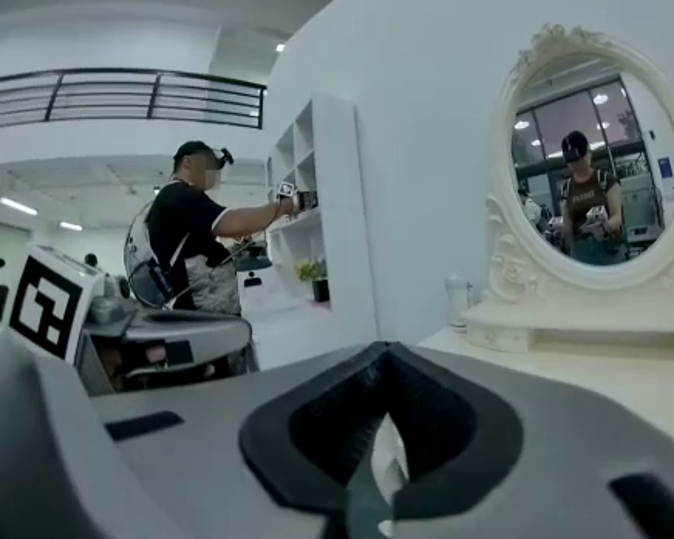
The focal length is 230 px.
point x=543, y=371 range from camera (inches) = 14
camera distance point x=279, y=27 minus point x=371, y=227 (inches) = 64
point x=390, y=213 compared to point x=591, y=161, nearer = point x=591, y=161
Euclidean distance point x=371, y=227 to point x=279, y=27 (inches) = 174
